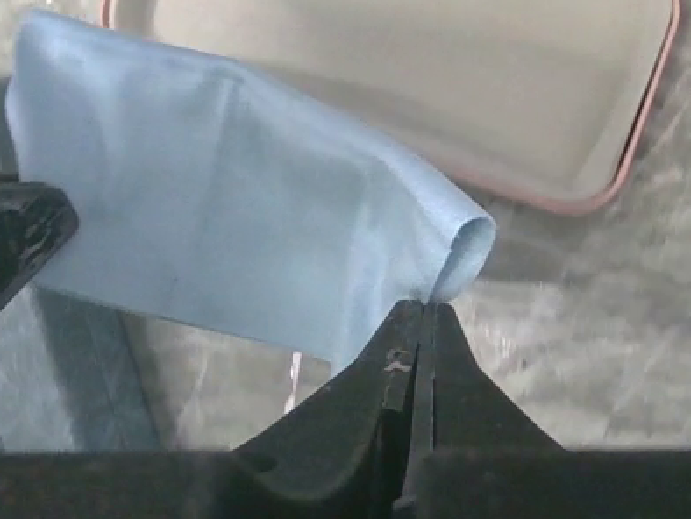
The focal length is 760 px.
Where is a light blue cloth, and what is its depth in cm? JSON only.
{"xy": [269, 220], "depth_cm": 17.2}
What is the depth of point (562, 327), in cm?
22.3
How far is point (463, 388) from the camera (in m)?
0.098
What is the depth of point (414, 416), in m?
0.090
